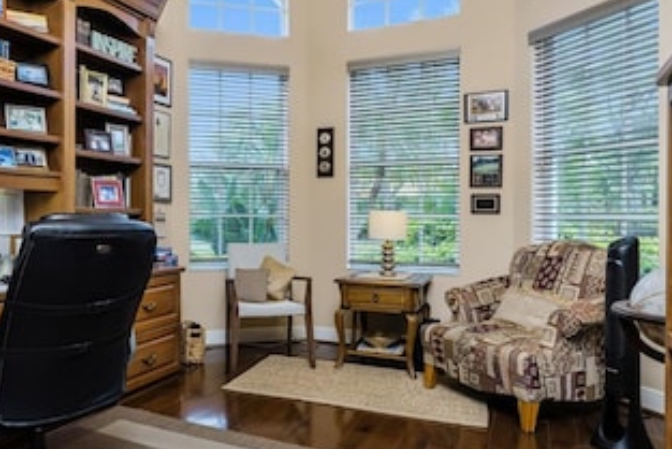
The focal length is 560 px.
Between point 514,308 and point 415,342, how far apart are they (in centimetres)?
72

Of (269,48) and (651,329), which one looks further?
(269,48)

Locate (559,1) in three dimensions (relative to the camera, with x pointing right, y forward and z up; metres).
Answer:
(1.42, 4.05, 1.49)

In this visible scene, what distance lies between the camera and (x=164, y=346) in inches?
138

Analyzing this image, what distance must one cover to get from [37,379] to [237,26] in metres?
3.71

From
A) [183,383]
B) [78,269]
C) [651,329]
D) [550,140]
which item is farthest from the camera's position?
[550,140]

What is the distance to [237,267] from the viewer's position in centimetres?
444

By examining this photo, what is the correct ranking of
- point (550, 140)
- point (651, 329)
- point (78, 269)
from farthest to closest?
point (550, 140) > point (651, 329) > point (78, 269)

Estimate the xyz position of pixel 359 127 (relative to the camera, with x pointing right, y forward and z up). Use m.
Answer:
(0.15, 4.85, 0.82)

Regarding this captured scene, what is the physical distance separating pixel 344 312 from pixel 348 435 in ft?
4.76

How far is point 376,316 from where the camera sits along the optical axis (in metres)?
4.72

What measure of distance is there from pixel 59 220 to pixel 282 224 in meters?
3.32

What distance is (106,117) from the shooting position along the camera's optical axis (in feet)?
11.5

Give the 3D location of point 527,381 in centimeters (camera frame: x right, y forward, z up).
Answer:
(93, 316, -80)

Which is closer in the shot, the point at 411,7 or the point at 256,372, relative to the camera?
the point at 256,372

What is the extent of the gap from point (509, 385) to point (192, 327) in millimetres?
2111

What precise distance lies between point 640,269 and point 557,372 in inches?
34.2

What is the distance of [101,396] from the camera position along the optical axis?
6.26 feet

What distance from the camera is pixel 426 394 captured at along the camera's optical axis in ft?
12.0

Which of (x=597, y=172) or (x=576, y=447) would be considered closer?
(x=576, y=447)

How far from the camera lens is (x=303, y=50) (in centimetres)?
485

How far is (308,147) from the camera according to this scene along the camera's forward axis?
489 centimetres

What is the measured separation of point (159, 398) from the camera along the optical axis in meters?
3.25
